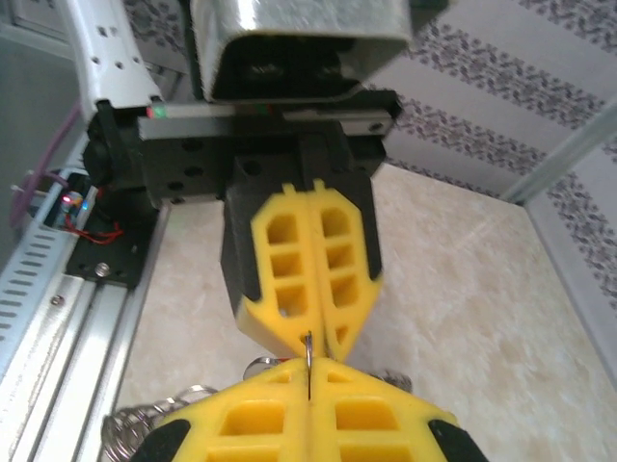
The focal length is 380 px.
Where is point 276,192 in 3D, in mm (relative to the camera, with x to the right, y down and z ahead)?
(-11, -14, 129)

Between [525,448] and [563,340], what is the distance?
23.0 centimetres

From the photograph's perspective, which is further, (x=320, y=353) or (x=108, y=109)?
(x=108, y=109)

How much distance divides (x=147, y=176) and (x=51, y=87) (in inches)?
20.13

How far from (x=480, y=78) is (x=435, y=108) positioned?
89mm

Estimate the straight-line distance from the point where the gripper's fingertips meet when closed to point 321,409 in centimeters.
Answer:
2.6

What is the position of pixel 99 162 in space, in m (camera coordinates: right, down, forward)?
(-0.184, -0.064, 0.332)

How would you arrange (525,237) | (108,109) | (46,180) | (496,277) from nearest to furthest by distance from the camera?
(108,109)
(46,180)
(496,277)
(525,237)

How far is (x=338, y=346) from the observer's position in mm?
127

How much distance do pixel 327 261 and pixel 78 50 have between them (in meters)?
0.343

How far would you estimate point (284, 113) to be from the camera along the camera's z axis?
0.138 m

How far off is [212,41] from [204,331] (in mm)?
358

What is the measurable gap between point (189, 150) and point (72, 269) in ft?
1.060

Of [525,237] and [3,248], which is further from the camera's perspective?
[525,237]

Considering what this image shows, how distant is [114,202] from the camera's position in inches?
15.30

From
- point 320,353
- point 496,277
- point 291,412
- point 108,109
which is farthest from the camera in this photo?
point 496,277

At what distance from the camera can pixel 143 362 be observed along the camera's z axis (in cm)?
35.6

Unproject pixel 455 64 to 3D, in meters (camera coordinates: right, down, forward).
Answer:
(0.252, -0.294, 0.645)

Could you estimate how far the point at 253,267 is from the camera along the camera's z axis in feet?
0.398

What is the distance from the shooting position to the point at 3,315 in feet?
1.099

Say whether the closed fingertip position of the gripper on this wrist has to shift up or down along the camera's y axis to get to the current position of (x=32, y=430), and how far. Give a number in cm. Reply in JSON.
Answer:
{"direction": "down", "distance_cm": 12.0}

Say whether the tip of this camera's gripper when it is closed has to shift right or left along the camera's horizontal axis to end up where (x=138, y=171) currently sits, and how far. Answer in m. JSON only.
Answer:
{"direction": "left", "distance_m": 0.153}

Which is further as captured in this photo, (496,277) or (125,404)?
(496,277)

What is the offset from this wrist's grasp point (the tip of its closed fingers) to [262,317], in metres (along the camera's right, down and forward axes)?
(-0.015, -0.009, 0.027)

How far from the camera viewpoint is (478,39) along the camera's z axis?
0.614 meters

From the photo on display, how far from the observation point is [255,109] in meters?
0.136

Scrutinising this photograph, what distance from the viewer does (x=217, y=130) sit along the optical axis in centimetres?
12.6
